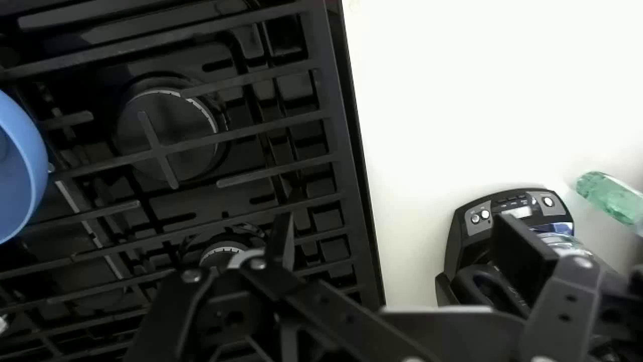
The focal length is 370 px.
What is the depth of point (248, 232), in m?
0.48
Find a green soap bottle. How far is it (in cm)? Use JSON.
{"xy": [610, 195], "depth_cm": 44.6}
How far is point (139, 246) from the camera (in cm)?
45.3
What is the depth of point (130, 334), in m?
0.53
